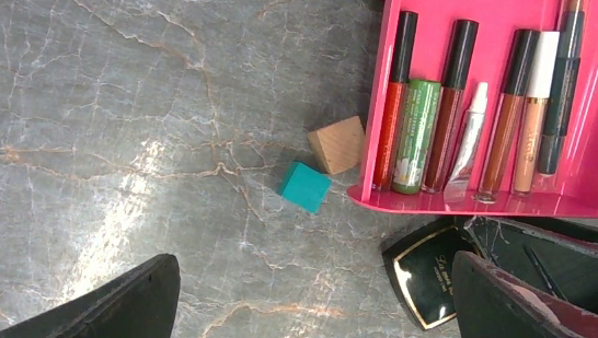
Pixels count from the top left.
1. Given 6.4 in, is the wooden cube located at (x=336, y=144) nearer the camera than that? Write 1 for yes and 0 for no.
0
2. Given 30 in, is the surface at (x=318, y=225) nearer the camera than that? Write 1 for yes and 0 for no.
1
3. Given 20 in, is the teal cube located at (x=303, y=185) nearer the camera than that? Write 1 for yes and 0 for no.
1
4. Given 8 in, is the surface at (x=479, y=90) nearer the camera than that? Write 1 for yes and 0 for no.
0
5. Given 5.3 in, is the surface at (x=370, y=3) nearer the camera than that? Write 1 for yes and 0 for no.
0
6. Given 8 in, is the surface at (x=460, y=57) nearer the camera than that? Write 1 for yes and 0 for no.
0
